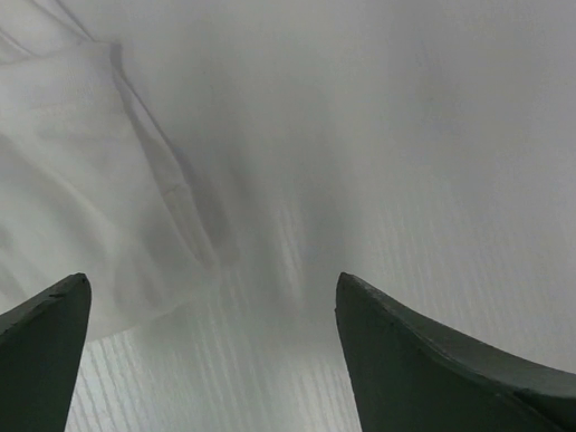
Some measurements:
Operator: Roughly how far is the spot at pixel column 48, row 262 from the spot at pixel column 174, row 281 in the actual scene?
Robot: 50mm
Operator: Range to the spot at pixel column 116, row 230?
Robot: 179mm
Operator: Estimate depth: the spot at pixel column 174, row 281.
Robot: 182mm
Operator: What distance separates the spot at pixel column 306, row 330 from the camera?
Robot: 188mm
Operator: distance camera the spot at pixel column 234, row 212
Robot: 184mm
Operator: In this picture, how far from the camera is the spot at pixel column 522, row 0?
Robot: 194mm
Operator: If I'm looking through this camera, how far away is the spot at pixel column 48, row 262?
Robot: 176mm
